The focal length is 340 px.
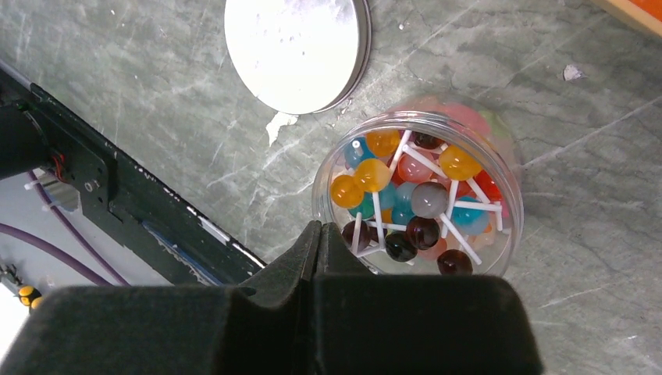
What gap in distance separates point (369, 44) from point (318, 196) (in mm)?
81

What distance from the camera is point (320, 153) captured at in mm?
212

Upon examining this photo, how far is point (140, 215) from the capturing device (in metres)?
0.334

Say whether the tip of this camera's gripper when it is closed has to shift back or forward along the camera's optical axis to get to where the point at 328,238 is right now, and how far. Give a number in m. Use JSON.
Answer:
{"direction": "back", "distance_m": 0.032}

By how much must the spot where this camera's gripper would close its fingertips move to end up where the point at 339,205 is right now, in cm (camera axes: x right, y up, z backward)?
(0.7, 1.0, 0.0)

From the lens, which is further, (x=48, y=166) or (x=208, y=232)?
(x=48, y=166)

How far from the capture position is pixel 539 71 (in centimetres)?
14.5

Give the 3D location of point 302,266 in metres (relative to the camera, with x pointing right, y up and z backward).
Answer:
(-0.009, -0.022, -0.092)

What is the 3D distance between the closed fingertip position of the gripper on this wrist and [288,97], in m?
0.083

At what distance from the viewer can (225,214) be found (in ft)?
0.915

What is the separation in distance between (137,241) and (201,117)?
0.190 metres

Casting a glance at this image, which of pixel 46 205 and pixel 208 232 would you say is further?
pixel 46 205

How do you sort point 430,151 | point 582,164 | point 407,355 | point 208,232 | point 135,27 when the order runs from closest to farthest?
point 407,355, point 430,151, point 582,164, point 135,27, point 208,232

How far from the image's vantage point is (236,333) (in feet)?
0.119

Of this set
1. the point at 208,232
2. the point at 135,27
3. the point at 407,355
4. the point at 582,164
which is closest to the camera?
the point at 407,355

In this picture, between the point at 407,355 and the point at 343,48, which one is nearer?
the point at 407,355

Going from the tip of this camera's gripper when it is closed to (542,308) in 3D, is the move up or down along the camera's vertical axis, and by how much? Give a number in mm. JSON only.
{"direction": "down", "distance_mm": 50}

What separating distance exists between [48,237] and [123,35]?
37.3cm

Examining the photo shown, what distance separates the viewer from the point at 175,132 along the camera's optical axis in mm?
263

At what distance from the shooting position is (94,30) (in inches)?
10.05

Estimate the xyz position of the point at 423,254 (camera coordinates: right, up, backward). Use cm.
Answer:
(3.8, -3.0, -14.7)

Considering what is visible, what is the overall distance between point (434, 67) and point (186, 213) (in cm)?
24.1

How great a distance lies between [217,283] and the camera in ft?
1.050

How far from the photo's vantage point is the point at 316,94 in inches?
7.17

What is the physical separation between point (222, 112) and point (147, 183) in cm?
12.9

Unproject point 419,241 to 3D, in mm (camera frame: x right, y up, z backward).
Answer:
(33, -23, -137)

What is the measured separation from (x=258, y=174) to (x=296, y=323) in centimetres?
19.9
